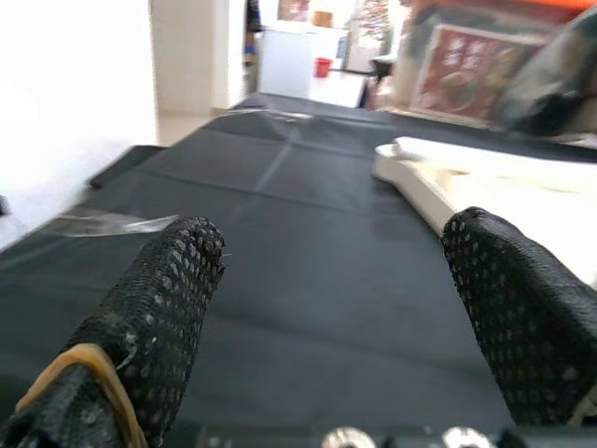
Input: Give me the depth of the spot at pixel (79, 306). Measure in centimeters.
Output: 24.2 centimeters.
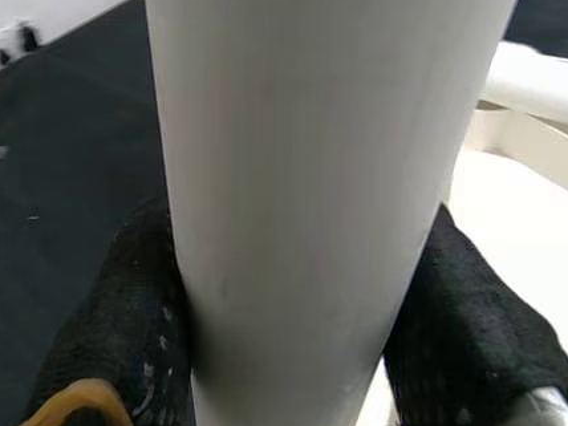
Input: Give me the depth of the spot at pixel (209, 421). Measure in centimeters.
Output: 9.2 centimeters.
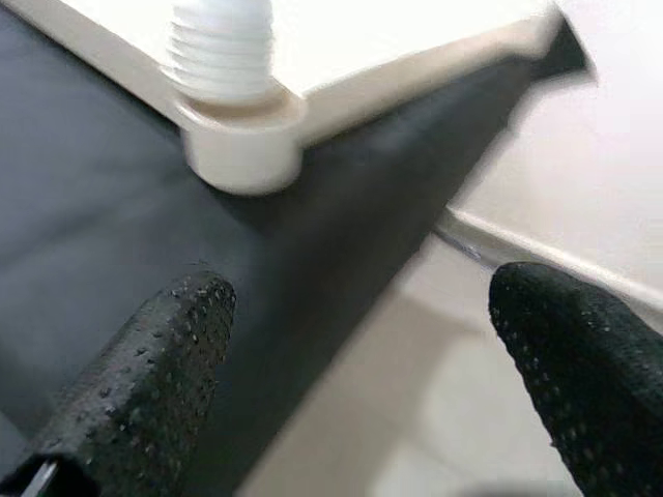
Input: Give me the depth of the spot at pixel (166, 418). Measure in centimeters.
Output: 6.4 centimeters.
